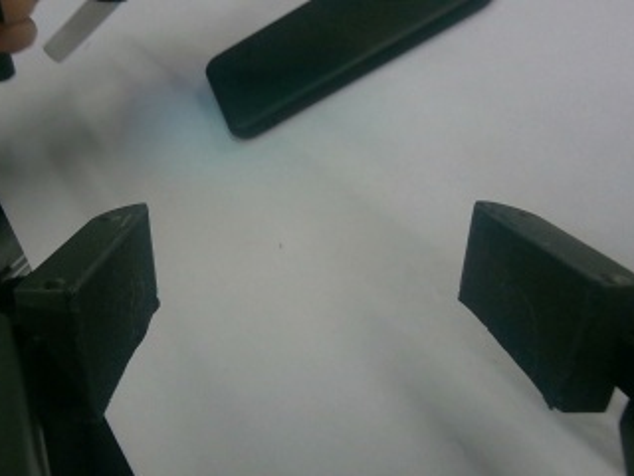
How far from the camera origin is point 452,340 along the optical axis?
0.163m

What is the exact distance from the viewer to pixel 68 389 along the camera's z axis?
6.8 cm

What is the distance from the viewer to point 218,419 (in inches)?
6.85

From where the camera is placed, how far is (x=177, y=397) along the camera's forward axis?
0.184 metres

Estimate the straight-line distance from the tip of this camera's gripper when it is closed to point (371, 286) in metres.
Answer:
0.074

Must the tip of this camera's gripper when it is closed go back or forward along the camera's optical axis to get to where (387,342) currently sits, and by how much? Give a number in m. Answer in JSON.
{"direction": "forward", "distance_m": 0.057}

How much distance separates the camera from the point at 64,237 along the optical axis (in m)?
0.254

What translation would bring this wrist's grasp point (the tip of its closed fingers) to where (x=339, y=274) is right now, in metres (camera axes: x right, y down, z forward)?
(0.011, 0.009, 0.076)

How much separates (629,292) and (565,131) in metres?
0.146

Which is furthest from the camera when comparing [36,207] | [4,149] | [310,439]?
[4,149]

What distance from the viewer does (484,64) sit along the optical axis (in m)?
0.219

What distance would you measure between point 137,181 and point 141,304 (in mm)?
188

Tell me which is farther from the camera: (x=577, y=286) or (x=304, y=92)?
(x=304, y=92)

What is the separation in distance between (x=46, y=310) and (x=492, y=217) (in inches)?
3.31

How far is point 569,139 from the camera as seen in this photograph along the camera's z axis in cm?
18.7

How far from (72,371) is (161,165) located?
208mm

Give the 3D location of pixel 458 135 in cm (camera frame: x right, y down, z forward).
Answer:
(6.4, -4.7, 20.4)

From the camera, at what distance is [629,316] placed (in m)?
0.068

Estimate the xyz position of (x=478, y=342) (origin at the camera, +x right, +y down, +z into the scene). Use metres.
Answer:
(0.058, 0.037, 0.160)

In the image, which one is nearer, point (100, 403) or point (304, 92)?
point (100, 403)

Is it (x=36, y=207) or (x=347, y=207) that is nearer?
(x=347, y=207)

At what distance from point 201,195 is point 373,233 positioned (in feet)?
0.331

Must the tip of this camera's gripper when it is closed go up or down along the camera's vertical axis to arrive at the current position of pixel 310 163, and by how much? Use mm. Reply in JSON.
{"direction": "up", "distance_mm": 45}

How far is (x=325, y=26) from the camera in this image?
254 mm

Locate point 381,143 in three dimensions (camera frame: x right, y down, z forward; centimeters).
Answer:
(3.1, -4.6, 21.5)

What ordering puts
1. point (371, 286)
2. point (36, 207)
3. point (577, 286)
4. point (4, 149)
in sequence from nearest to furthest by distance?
point (577, 286)
point (371, 286)
point (36, 207)
point (4, 149)

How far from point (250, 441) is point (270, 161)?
137mm
